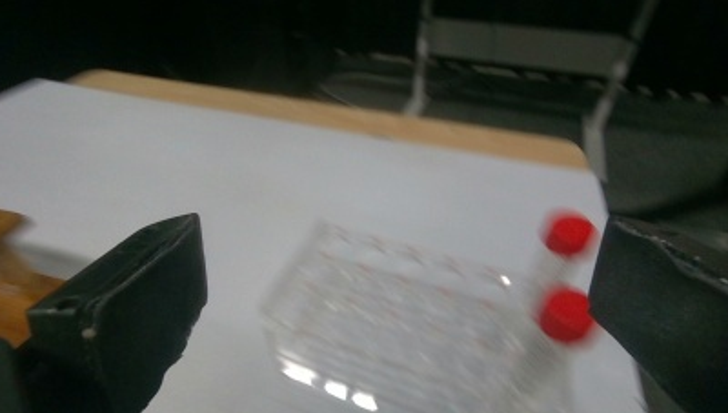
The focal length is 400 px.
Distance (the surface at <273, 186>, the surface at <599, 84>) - 2.13 meters
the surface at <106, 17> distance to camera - 1.34 meters
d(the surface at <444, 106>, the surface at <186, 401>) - 1.77 meters
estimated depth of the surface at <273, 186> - 0.41 meters
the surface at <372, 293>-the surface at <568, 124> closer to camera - the surface at <372, 293>
